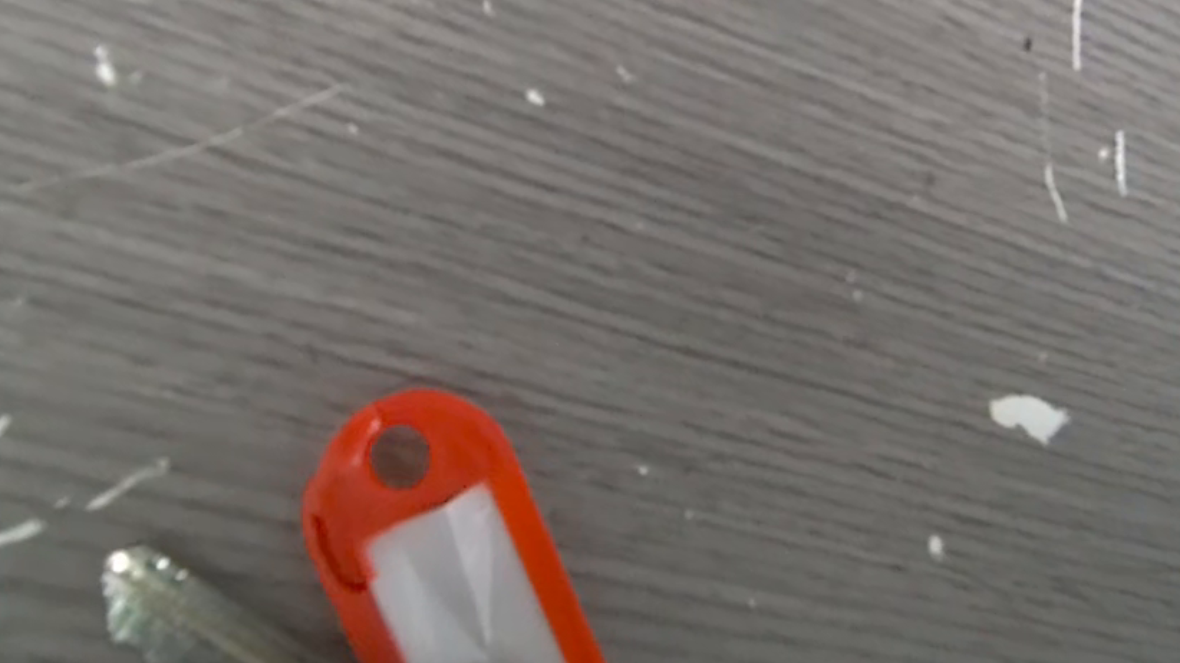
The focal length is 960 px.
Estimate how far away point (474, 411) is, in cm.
10.1
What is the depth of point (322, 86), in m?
0.10
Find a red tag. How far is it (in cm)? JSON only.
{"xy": [424, 527], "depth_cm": 9.6}
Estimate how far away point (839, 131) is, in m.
0.12
